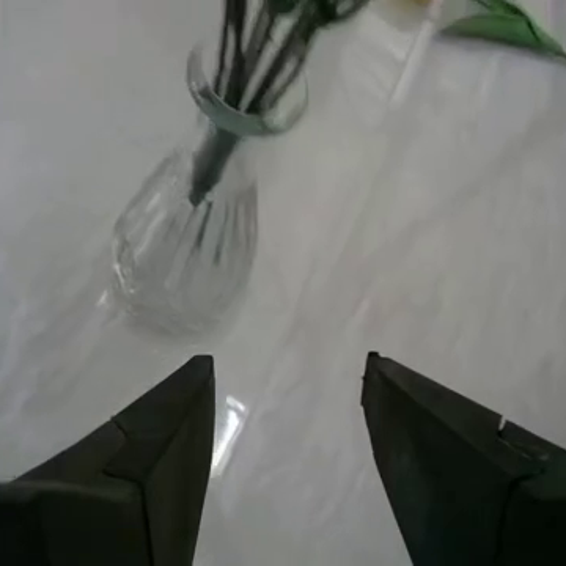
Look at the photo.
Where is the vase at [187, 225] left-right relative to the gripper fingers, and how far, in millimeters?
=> Should be 44 millimeters left.
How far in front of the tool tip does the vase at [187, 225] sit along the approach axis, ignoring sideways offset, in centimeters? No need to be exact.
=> 19 centimeters forward.
